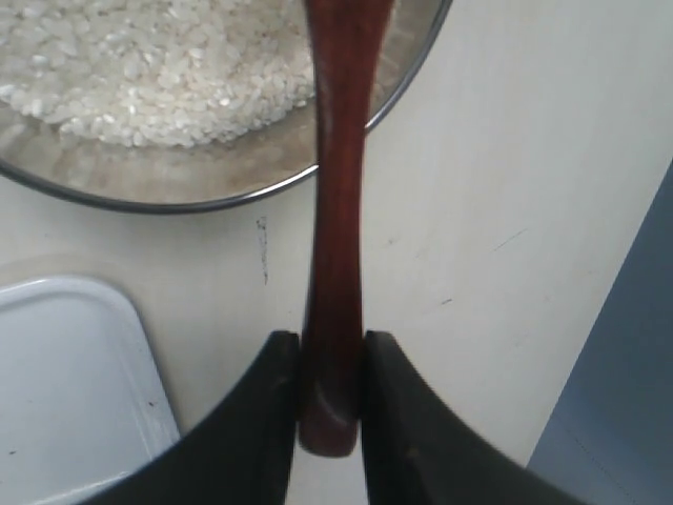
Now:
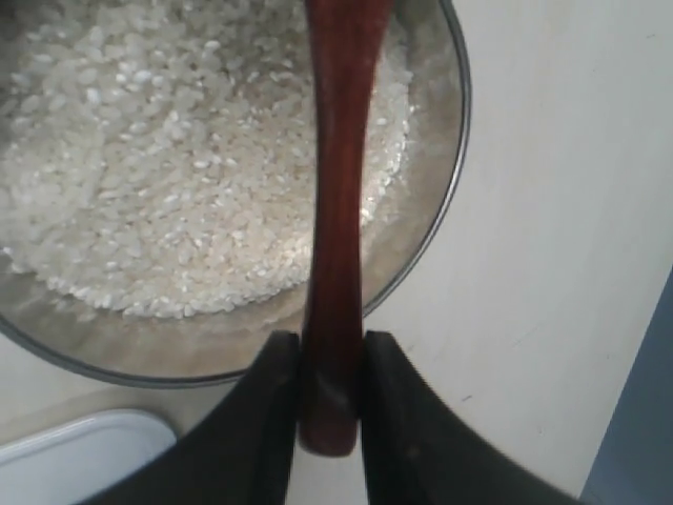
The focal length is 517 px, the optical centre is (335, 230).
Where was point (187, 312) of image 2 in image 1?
[137, 141]
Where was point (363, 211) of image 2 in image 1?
hidden
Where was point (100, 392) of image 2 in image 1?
[52, 256]
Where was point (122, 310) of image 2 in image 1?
[58, 125]
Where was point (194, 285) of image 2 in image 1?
[144, 107]
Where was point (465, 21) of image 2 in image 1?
out of view
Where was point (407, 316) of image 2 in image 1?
[389, 203]
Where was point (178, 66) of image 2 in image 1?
out of view
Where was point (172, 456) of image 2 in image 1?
on the gripper
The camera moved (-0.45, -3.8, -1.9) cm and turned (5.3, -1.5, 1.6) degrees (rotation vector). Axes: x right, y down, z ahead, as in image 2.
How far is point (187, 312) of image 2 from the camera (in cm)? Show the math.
Same point in image 1: (137, 141)
Lens distortion: small
Without the rotation = (137, 141) rotated by (-5.3, 1.5, -1.6) degrees = (153, 195)
Parallax in y = 195 - 312 = -117 px
Pixels from centre = 195 - 230 = -35 px
Depth = (focal length * move down - pixels from centre * move ahead) / parallax = (517 * (-3.8) - (-35) * (-1.9)) / (-117) = (-1964.6 - 66.5) / (-117) = -2031.1 / (-117) = 17.4 cm
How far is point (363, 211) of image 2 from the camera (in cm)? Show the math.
Same point in image 1: hidden, so can't triangulate
Depth ~ 18.6 cm
